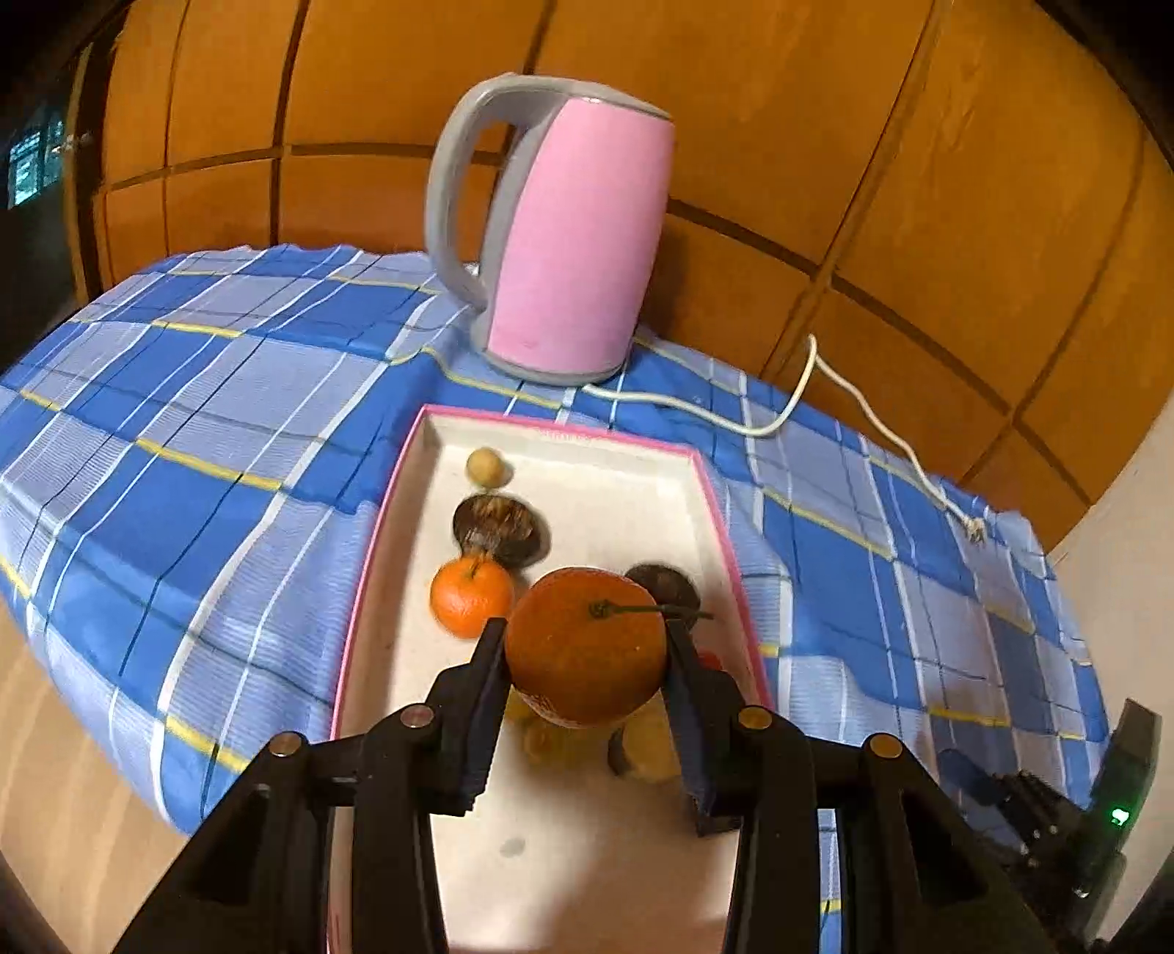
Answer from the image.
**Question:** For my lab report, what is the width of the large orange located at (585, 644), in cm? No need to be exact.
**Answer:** 4 cm.

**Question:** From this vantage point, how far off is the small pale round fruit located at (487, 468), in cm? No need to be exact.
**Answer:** 26 cm.

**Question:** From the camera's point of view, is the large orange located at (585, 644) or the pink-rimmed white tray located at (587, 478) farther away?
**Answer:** The pink-rimmed white tray.

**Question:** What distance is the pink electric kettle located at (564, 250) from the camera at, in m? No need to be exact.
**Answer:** 0.28 m.

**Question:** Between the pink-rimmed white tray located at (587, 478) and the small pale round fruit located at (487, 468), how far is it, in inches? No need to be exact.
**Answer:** 3 in.

